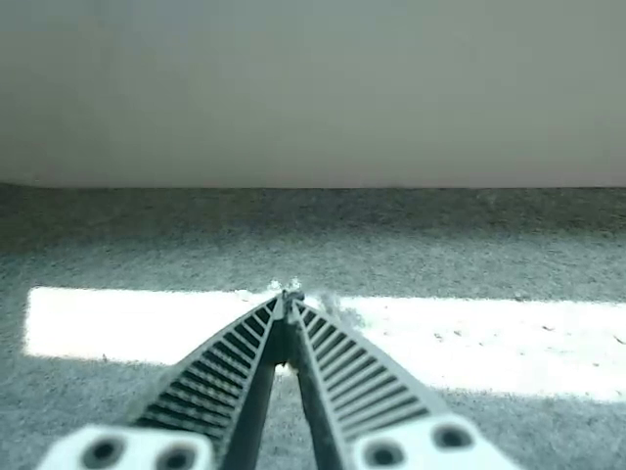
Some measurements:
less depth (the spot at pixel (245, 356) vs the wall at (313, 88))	The spot at pixel (245, 356).
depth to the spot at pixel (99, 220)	444 millimetres.
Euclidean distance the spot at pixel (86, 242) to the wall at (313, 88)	258 millimetres.
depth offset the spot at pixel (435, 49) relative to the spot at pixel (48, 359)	107 millimetres.
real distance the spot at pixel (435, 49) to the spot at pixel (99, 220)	361 millimetres.
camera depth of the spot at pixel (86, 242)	411 millimetres.
